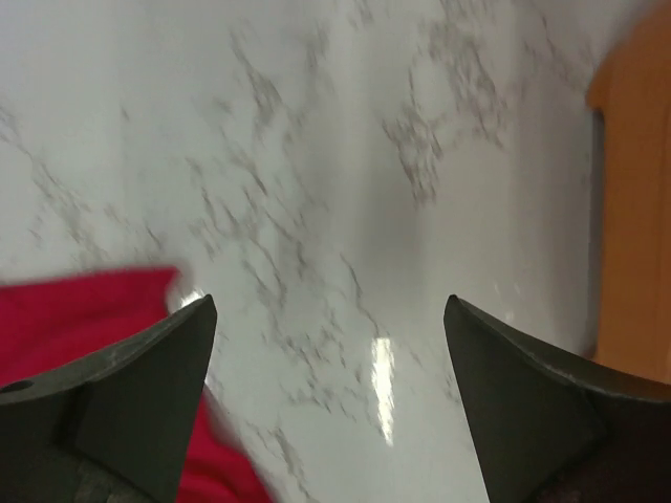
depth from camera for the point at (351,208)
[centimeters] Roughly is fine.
About 21 cm.
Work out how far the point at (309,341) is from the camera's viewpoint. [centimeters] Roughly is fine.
Estimated at 22 cm.
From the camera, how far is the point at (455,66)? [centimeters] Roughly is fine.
That's 21 cm.
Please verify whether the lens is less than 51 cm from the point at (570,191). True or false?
True.
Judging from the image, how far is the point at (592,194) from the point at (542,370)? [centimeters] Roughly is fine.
17 cm or so.
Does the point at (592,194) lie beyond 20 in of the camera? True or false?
False.
